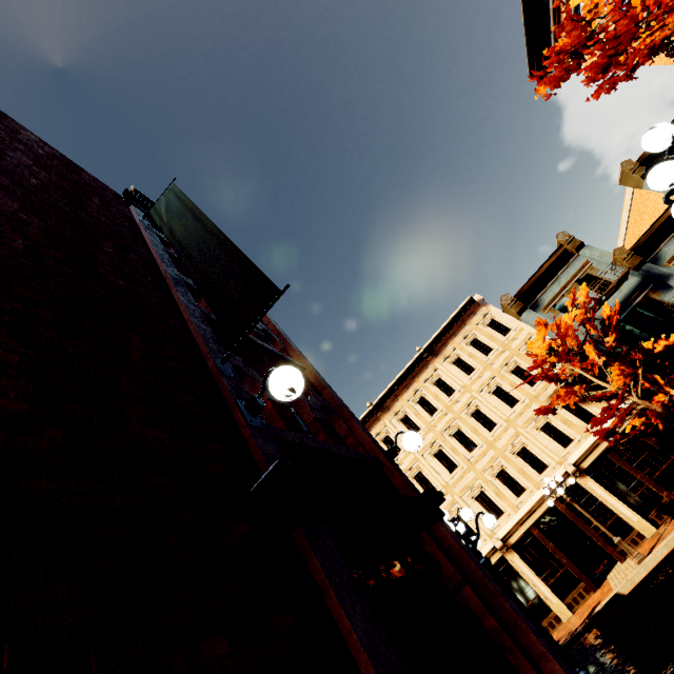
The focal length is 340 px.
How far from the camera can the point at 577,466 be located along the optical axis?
1602 centimetres

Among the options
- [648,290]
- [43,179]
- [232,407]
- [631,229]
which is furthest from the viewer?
[631,229]

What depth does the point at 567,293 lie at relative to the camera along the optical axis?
62.6 feet

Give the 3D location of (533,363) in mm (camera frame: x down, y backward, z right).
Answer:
(1391, -17453, 10172)

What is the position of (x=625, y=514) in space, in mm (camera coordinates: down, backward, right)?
(7717, -14656, 12527)

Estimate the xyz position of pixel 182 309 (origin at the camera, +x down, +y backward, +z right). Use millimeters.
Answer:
(-349, -4215, -1930)

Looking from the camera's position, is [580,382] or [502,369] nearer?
[580,382]

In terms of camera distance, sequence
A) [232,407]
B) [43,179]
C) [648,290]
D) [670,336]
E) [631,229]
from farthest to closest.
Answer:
[631,229] > [648,290] > [670,336] > [43,179] > [232,407]

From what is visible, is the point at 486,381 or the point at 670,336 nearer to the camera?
the point at 670,336

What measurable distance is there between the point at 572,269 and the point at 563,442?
9.92m

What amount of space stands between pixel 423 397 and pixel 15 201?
2103 centimetres

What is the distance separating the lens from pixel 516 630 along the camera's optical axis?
3.63 meters

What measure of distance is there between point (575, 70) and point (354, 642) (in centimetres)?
1458

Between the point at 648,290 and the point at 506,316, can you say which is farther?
the point at 506,316

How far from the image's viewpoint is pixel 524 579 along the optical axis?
1560 centimetres

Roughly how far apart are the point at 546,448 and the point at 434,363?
7595 mm

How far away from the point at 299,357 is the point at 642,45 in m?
11.9

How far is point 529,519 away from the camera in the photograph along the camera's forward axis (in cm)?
1625

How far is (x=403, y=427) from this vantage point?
21.6m

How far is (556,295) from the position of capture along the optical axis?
63.3ft

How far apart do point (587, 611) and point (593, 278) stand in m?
15.8

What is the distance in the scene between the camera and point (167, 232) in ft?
19.1

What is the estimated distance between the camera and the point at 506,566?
53.0 ft
